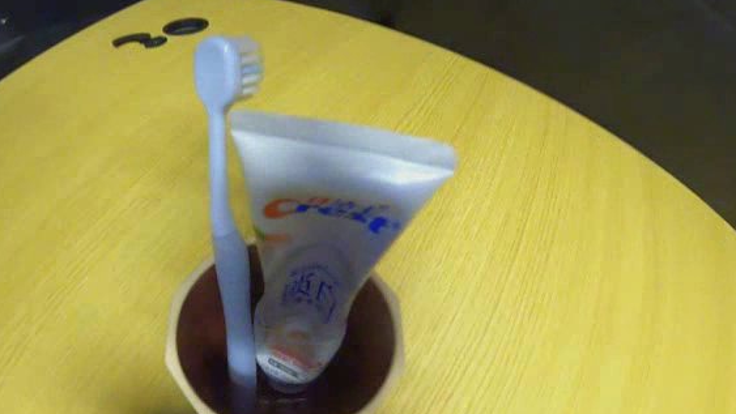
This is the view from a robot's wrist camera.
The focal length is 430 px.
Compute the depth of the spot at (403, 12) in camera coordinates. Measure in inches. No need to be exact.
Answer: 16
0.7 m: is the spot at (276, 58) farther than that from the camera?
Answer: no
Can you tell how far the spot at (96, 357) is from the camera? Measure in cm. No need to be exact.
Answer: 19
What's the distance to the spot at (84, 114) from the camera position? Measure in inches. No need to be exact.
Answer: 12
